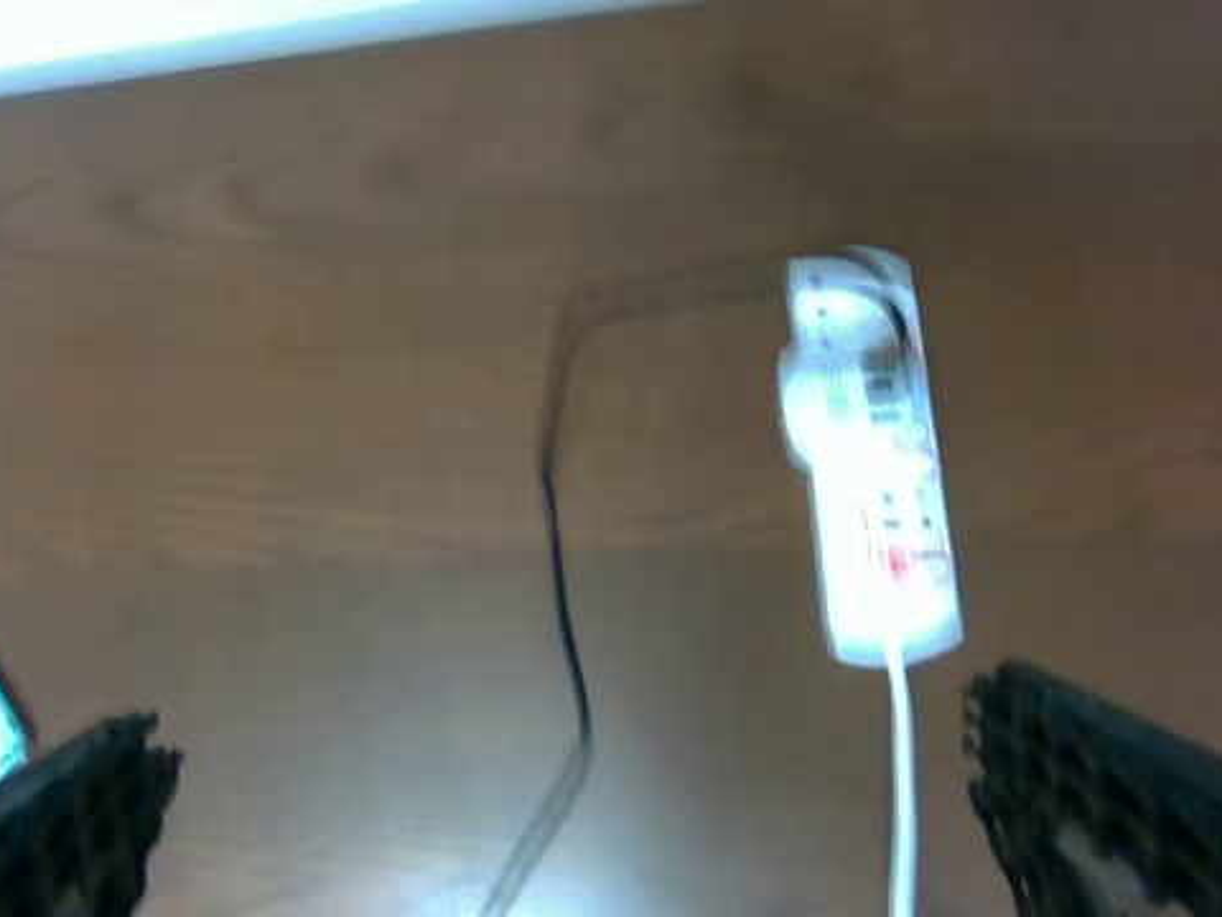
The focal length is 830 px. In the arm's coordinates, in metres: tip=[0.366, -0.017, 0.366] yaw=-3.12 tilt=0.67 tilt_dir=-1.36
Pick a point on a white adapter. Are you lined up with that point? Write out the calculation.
White adapter: pixel (856, 398)
Going straight down, the gripper lands at: (640, 669)
Gap right in the picture: about 0.111 m
Gap up in the picture: about 0.132 m
Picture right, in the arm's axes = (cos(yaw), sin(yaw)) = (cos(-3.12), sin(-3.12)) = (-1.000, -0.022)
Picture up, in the arm's axes = (-sin(yaw), cos(yaw)) = (0.022, -1.000)
Move = gap right * picture right + gap up * picture up = 0.111 * (-1.000, -0.022) + 0.132 * (0.022, -1.000) = (-0.108, -0.134) m
Goal = tip + move = (0.366, -0.017) + (-0.108, -0.134) = (0.258, -0.151) m
Distance to move = sqrt((-0.108)^2 + (-0.134)^2) = 0.172 m
Lined up (within 0.02 m)? 0.172 >= 0.02, so no
